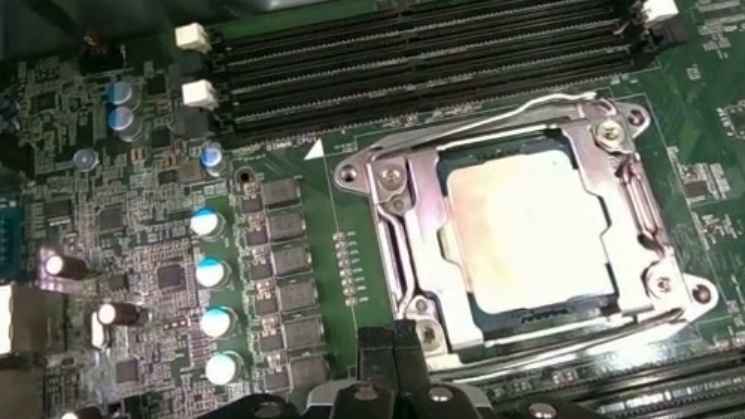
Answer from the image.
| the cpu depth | 17.1 centimetres |
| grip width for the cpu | 4.5 centimetres |
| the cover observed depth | 18.7 centimetres |
